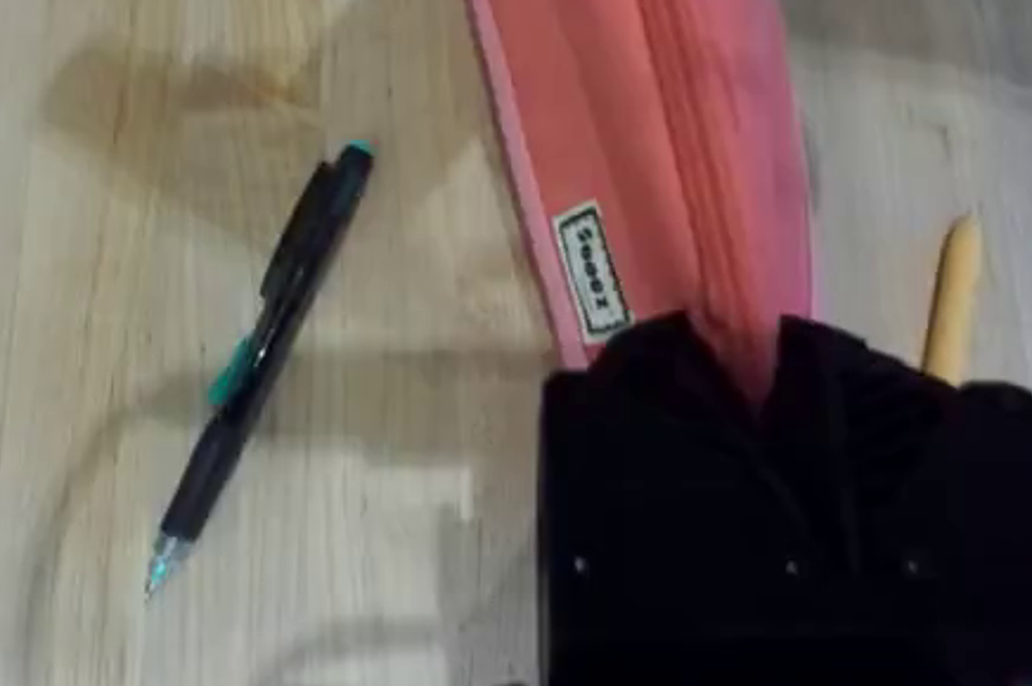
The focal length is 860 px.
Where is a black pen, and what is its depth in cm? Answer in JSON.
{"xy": [259, 370], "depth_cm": 26.1}
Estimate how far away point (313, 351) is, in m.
0.27
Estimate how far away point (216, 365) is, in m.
0.27
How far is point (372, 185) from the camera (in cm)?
28.0
